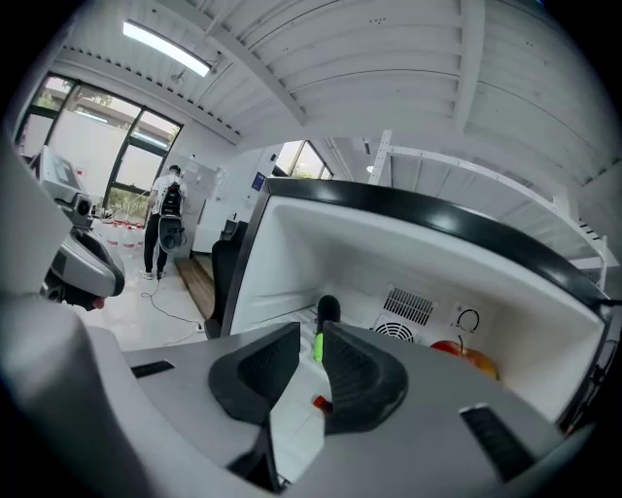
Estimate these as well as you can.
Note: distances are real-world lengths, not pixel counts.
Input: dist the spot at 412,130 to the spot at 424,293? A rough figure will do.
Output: 179cm.
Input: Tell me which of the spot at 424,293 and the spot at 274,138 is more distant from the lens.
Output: The spot at 274,138.
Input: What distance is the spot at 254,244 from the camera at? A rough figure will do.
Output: 15cm.
